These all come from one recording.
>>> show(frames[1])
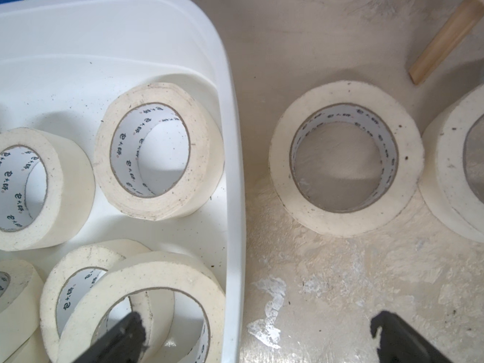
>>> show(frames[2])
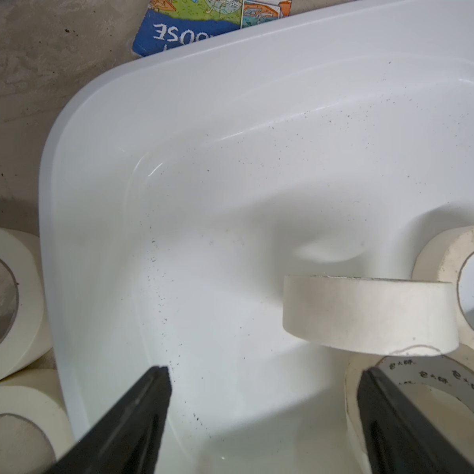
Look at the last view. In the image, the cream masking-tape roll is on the right.
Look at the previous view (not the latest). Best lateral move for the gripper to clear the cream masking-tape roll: right.
